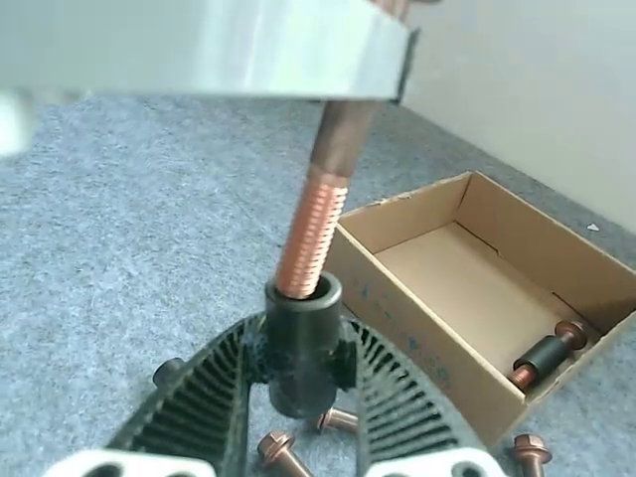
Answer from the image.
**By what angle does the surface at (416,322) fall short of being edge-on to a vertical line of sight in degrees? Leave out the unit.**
0

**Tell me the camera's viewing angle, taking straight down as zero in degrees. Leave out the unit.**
51

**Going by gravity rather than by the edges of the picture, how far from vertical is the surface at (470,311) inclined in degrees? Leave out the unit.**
90

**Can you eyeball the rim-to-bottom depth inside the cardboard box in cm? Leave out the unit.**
5.0

